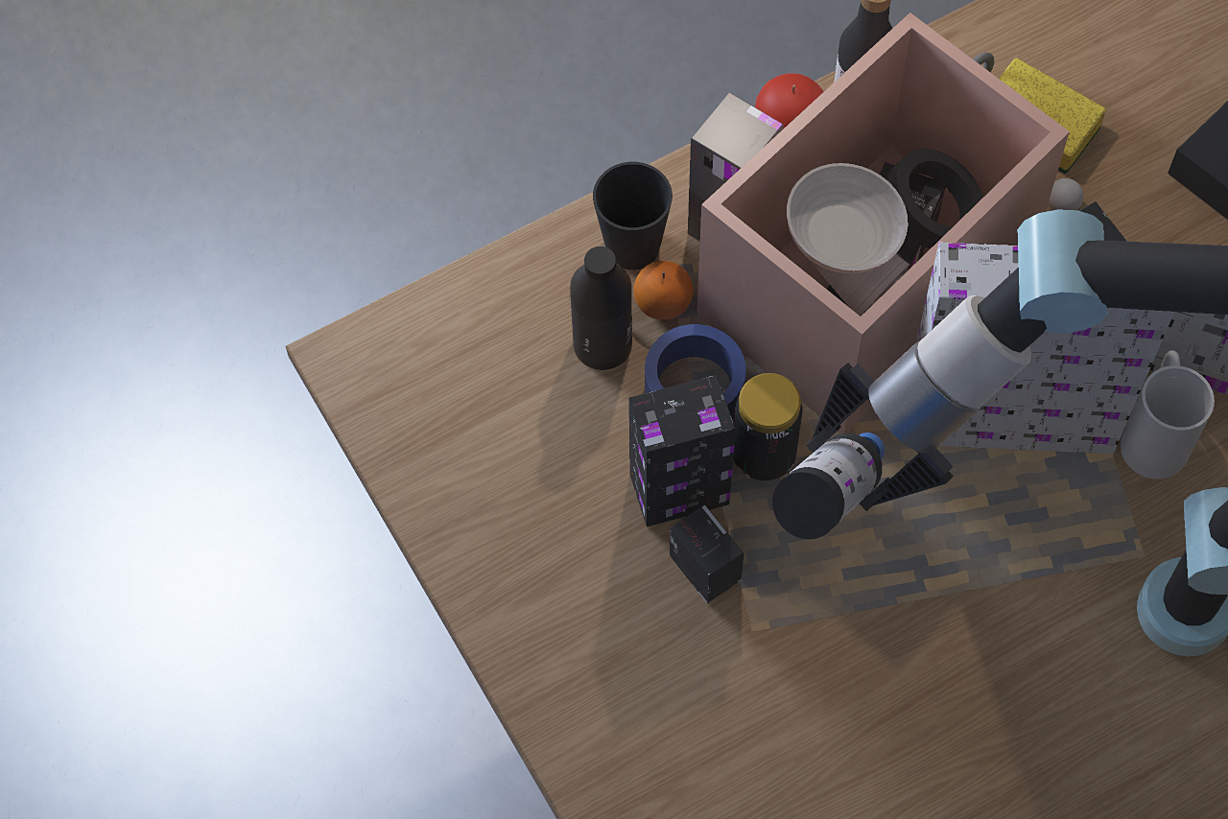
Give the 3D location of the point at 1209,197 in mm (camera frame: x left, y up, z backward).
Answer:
(-619, 221, -2463)

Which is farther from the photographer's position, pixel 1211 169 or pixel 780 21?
pixel 780 21

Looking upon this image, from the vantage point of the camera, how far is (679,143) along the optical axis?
11.891ft

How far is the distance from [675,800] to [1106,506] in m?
0.52

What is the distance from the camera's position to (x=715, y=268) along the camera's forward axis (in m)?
2.31

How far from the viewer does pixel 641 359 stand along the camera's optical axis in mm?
2404

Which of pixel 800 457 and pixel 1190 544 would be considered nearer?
pixel 1190 544

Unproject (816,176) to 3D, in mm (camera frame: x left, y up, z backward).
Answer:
(-196, 224, -2284)

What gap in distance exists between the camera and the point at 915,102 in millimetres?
2404

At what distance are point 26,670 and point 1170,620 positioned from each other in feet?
5.56

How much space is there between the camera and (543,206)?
3.58 metres

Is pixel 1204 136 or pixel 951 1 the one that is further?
pixel 951 1

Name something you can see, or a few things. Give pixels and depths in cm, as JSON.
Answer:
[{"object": "box", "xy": [706, 553], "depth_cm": 223.4}]

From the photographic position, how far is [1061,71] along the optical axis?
255.0 centimetres

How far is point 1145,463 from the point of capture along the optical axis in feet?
7.61

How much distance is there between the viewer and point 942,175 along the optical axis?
2396 mm

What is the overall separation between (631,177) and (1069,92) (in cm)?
48.0

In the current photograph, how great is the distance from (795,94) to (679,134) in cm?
118.2
